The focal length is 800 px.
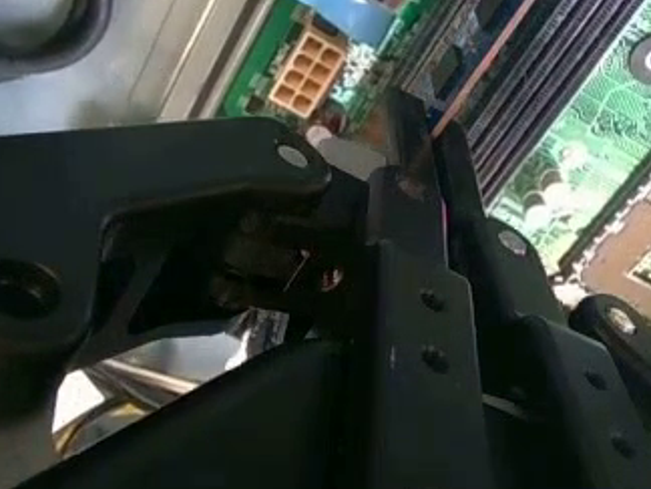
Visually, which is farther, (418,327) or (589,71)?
(589,71)

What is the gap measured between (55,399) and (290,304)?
0.04 meters

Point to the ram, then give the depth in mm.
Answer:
(517, 15), 163 mm

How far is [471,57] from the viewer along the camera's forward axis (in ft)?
0.55

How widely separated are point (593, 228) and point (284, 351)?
132 millimetres

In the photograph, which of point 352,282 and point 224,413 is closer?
point 224,413

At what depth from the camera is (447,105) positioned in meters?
0.17

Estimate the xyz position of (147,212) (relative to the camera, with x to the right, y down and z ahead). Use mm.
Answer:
(-20, -4, 90)

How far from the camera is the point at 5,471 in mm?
69

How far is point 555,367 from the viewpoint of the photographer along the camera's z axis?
90mm

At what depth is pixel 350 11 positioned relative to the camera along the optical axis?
0.15 m

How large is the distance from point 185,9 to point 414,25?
0.06 m

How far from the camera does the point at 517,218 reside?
0.20m

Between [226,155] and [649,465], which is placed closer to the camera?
[649,465]

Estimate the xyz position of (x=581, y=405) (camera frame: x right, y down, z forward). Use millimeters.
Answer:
(27, 17, 84)

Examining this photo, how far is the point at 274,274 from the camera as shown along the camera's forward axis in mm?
118

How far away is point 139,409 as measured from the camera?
241 mm

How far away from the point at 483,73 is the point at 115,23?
9.0 cm
